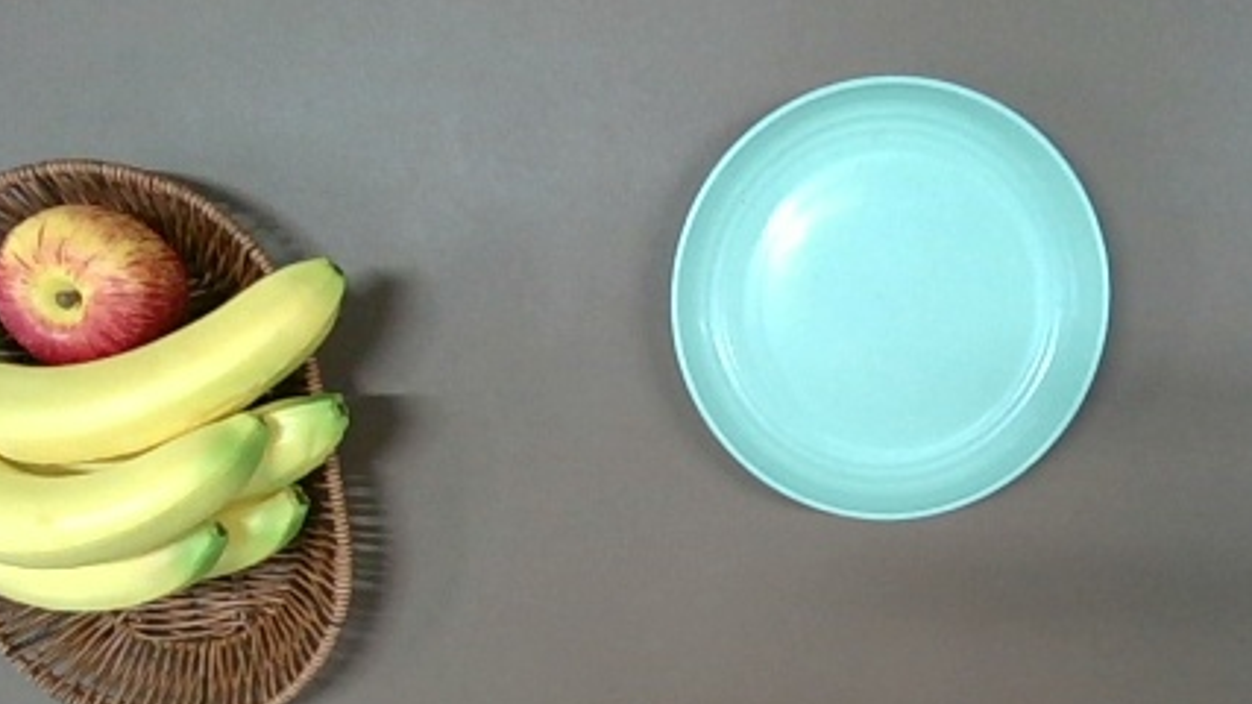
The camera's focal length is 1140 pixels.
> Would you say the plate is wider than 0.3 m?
no
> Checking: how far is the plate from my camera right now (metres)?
0.535 m
